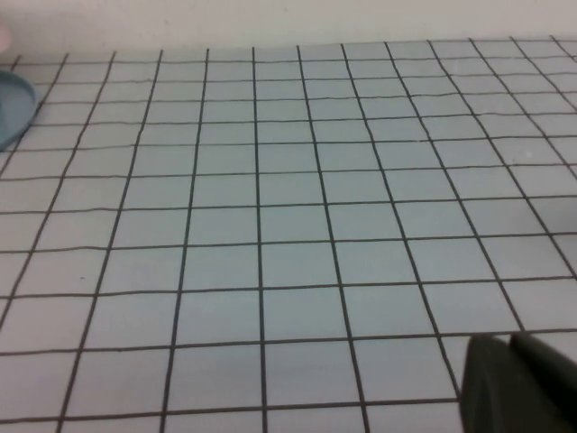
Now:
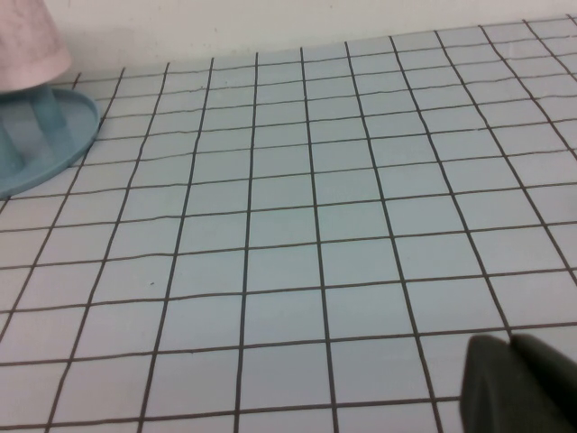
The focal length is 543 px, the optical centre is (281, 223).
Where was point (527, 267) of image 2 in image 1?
[460, 276]
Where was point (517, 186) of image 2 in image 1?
[454, 198]
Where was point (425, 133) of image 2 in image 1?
[369, 141]
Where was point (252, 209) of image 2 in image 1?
[194, 206]
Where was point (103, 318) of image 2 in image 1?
[26, 312]
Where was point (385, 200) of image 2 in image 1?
[328, 205]
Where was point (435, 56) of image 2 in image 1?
[384, 67]
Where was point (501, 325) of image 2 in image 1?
[432, 332]
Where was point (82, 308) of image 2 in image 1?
[4, 301]
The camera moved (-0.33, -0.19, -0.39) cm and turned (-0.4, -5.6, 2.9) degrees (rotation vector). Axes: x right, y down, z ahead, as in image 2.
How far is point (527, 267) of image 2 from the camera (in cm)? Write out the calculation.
In image 1: (460, 276)
Lens distortion: small
Corrected for the turn = (460, 276) rotated by (0.4, 5.6, -2.9) degrees = (523, 263)
Shift in x = 523 - 527 = -4 px, too small to triangulate
Depth ≈ 30.2 cm
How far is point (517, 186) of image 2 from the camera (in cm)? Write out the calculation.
In image 1: (454, 198)
Lens distortion: small
Corrected for the turn = (454, 198) rotated by (0.4, 5.6, -2.9) degrees = (513, 183)
Shift in x = 513 - 517 = -4 px, too small to triangulate
Depth ≈ 35.4 cm
